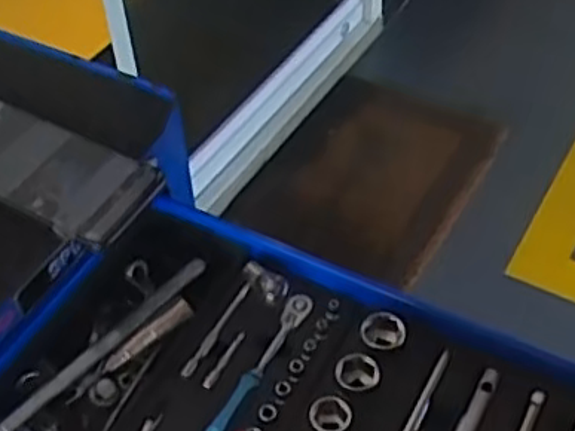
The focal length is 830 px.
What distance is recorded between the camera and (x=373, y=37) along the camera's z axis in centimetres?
209.3

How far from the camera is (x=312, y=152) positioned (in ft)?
6.08

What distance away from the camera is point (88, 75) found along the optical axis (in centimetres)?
63.3

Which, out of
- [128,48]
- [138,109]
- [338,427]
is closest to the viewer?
[338,427]

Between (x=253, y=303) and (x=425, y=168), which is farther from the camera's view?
(x=425, y=168)

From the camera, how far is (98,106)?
2.097ft

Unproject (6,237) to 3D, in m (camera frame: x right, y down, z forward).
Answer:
(-0.181, 0.014, 0.530)

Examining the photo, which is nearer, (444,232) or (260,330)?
(260,330)

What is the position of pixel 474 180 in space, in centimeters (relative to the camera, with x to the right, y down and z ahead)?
(40.8, -7.6, 181.0)

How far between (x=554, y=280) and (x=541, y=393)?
1.13 meters

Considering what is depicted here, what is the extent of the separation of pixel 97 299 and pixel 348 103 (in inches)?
51.74

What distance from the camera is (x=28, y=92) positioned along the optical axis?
644 millimetres

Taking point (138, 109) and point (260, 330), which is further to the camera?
point (138, 109)

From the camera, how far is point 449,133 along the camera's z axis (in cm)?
180.7

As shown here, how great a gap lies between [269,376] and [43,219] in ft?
0.58

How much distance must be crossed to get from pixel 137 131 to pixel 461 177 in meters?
1.27

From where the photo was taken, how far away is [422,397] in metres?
0.54

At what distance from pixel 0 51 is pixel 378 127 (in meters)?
1.26

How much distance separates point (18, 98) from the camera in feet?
2.12

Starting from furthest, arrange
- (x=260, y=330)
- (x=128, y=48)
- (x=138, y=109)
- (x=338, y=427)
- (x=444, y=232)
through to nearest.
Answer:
(x=444, y=232)
(x=128, y=48)
(x=138, y=109)
(x=260, y=330)
(x=338, y=427)

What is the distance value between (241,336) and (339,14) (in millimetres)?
1663

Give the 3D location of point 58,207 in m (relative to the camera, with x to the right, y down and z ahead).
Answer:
(-0.148, -0.005, 0.532)

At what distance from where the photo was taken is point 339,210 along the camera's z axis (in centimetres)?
179.9
